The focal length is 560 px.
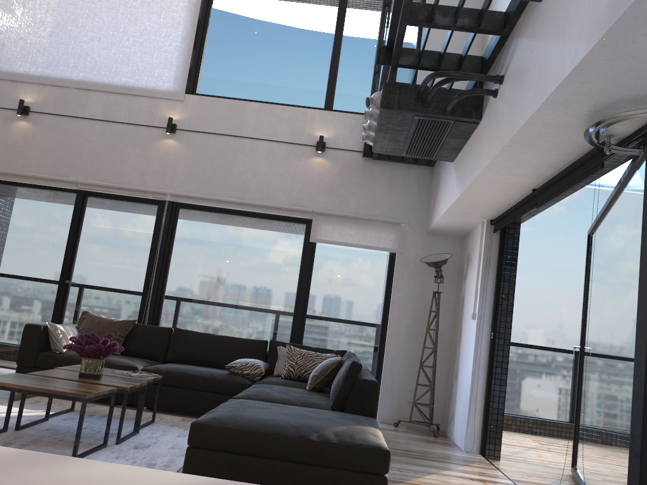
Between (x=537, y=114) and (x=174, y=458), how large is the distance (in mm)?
2769

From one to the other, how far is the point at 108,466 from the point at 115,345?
3.37m

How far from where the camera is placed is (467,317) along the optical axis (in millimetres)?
5340

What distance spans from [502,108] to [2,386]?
3.27 m

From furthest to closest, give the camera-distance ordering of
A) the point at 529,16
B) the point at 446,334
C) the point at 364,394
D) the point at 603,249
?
the point at 446,334
the point at 603,249
the point at 364,394
the point at 529,16

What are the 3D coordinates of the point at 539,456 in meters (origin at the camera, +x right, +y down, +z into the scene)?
(2.05, 1.95, 5.31)

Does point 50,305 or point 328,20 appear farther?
point 328,20

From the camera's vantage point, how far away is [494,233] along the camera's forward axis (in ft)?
16.7

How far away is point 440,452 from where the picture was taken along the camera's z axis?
4.64 m

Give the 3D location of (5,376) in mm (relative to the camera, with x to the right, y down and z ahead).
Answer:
(-1851, 731, 3260)

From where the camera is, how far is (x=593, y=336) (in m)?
4.15

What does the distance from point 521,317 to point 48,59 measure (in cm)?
3929

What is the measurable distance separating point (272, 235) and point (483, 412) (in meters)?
2.85

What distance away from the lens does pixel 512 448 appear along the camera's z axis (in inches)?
219

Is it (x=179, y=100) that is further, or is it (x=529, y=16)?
(x=179, y=100)

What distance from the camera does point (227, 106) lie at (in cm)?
636

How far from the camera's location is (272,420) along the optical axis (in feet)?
9.45

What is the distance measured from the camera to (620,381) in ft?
9.85

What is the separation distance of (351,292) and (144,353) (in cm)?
222

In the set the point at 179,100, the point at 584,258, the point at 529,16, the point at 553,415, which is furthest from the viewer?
the point at 584,258

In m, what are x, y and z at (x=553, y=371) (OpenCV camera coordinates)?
(2.85, 1.49, 6.93)

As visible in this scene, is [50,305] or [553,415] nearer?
[50,305]

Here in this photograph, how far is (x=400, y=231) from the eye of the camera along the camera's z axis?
6.09 m
